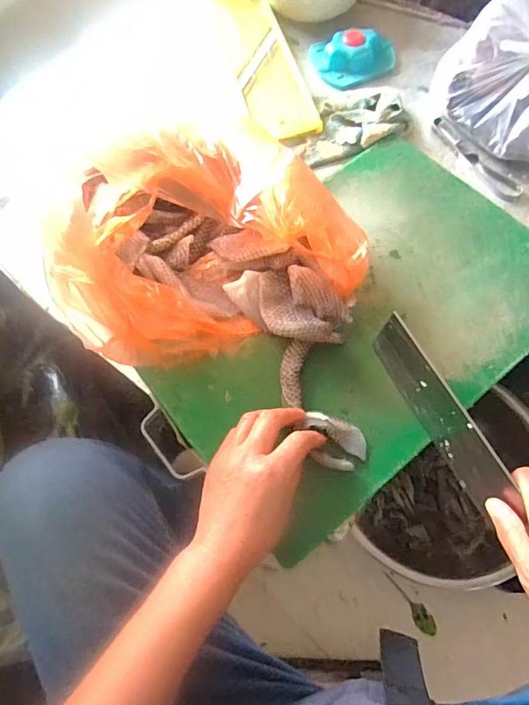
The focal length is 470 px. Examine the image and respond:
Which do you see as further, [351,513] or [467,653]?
[467,653]

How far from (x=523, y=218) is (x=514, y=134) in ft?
0.366

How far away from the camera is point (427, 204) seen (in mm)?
578

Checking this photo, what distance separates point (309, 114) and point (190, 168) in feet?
0.832

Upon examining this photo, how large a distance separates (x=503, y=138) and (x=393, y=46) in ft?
0.861

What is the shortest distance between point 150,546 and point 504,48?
716mm

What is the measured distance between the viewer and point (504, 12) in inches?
23.50

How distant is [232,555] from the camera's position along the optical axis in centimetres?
36.7

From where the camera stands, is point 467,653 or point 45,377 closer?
point 45,377

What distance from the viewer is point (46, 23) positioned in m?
1.016

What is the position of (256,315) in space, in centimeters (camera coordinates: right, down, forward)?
(-0.9, -4.2, 52.2)

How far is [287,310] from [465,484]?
24.5 centimetres

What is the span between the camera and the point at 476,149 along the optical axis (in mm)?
624

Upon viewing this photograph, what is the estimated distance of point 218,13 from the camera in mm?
775

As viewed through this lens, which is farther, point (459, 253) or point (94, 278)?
point (459, 253)

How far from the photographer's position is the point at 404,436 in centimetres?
46.5

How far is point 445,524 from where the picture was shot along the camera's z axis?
0.777m

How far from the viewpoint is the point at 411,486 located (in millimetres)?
814

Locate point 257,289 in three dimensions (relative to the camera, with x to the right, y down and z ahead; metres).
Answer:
(-0.007, -0.071, 0.525)

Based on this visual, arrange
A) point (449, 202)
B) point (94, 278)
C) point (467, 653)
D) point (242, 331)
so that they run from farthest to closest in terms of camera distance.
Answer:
1. point (467, 653)
2. point (449, 202)
3. point (242, 331)
4. point (94, 278)

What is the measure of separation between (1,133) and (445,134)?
658 mm

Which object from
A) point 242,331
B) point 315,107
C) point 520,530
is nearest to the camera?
point 520,530

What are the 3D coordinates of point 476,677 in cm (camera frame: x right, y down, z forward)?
(32.3, 49.7, 71.2)
